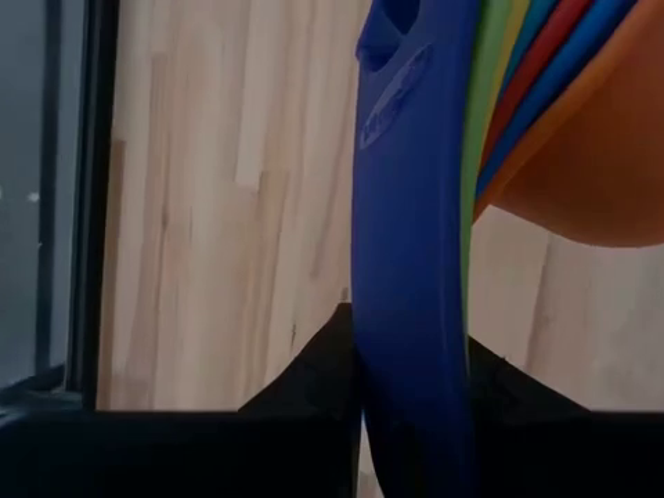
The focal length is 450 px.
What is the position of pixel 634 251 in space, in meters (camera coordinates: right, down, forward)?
(0.207, 0.001, 0.296)

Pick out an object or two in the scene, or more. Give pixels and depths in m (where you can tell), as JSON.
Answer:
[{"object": "blue handle", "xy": [411, 318], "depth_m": 0.068}, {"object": "orange bowl", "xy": [655, 139]}]

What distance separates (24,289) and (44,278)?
109mm

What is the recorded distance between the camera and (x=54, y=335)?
1.621m

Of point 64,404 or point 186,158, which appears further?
point 64,404

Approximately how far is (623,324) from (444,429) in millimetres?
305

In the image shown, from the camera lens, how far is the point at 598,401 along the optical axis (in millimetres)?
311

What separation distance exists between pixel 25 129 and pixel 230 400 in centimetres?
159.9

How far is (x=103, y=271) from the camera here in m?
0.438

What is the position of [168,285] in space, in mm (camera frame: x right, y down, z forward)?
(-150, 34, 416)

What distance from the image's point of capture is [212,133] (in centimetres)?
38.7

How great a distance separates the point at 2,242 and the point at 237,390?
5.492ft

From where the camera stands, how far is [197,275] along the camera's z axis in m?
0.405

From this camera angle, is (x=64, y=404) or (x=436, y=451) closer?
(x=436, y=451)

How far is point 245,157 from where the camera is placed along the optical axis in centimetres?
38.0

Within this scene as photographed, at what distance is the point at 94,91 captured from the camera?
40.2 centimetres

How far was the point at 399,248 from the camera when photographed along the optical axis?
71mm

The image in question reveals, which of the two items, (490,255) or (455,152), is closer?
(455,152)
